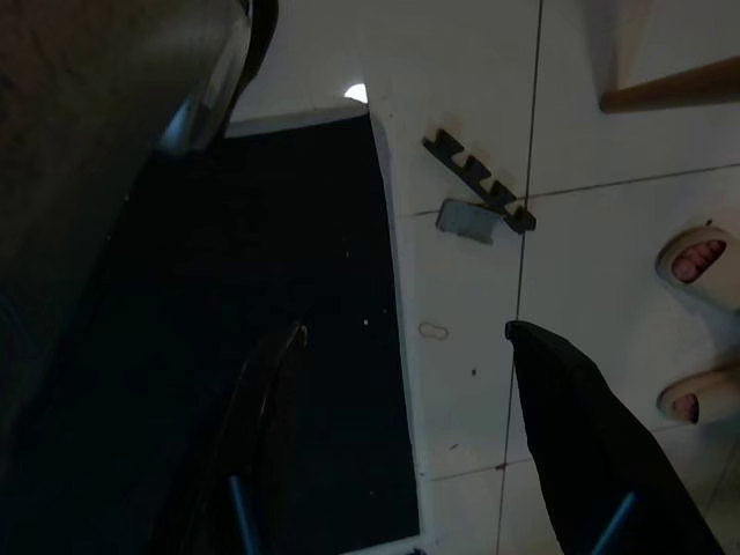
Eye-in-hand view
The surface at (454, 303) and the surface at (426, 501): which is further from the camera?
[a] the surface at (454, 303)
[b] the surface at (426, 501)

b

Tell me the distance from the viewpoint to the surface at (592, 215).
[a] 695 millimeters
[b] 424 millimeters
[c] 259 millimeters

a

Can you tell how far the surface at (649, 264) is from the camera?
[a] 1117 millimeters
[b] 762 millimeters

b

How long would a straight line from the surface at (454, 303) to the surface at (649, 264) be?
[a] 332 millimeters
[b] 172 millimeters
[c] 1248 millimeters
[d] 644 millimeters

a

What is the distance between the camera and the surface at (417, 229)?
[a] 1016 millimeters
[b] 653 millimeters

b

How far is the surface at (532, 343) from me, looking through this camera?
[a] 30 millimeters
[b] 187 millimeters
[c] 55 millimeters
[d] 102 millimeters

d

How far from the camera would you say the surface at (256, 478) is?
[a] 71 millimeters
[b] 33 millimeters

a

